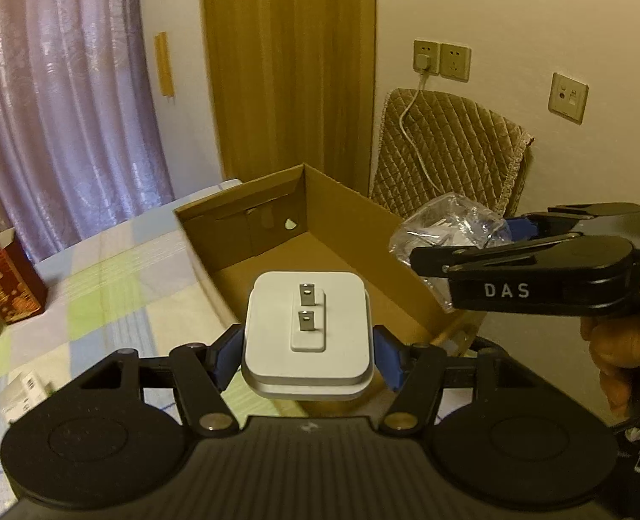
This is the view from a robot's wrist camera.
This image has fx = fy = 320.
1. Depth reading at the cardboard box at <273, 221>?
48.5 cm
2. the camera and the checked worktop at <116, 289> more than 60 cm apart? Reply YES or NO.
NO
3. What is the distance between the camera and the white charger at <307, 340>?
12.9 cm
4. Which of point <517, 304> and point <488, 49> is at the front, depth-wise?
point <517, 304>
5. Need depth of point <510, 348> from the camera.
78.0 cm
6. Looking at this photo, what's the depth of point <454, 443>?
5.1 cm
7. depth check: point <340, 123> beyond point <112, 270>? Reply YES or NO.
YES
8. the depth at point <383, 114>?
79.5 cm
